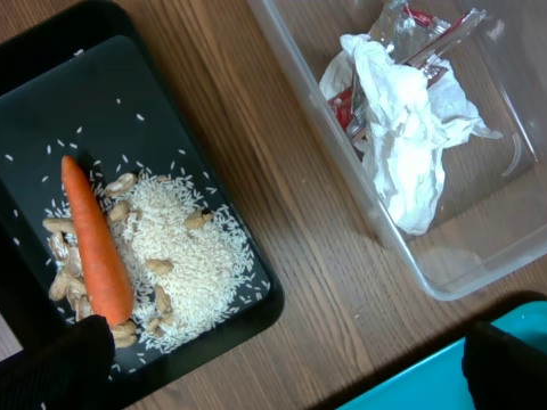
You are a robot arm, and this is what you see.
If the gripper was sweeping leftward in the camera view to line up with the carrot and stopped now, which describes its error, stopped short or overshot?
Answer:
stopped short
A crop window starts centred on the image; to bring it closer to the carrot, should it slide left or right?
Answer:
left
